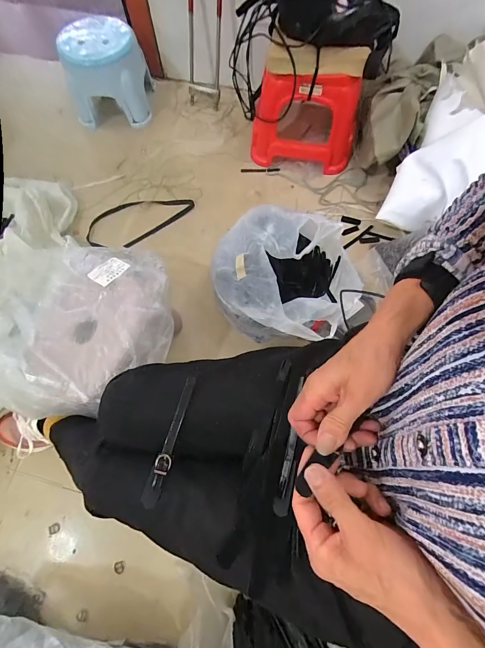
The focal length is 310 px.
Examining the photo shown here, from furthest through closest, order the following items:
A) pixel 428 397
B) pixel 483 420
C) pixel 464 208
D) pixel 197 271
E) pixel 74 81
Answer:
1. pixel 74 81
2. pixel 197 271
3. pixel 464 208
4. pixel 428 397
5. pixel 483 420

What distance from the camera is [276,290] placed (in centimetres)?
66.4

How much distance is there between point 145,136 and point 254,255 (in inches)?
33.17

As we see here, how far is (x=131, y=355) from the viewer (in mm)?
596

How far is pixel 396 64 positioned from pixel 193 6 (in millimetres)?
641

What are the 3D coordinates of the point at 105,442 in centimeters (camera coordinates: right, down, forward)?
(-17.2, 14.9, 39.4)

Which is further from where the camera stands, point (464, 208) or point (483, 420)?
point (464, 208)

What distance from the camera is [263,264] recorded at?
2.131ft

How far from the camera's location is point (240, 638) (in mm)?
514

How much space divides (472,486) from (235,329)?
0.67 meters

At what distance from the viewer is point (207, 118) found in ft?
3.67

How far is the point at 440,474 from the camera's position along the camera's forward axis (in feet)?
0.60

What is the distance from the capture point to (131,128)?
1114mm

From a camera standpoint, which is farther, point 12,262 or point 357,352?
point 12,262

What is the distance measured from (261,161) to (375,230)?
432mm

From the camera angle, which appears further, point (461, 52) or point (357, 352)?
point (461, 52)

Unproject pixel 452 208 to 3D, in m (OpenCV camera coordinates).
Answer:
(0.201, -0.110, 0.300)

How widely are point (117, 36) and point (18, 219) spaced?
2.021 ft

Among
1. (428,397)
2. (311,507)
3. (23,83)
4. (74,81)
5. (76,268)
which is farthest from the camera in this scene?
(23,83)

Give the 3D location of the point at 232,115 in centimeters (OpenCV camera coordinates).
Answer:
(-3.7, -74.3, 112.0)

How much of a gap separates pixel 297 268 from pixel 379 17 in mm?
622

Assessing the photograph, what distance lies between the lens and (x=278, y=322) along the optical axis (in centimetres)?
63.2

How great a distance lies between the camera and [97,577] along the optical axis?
636 millimetres
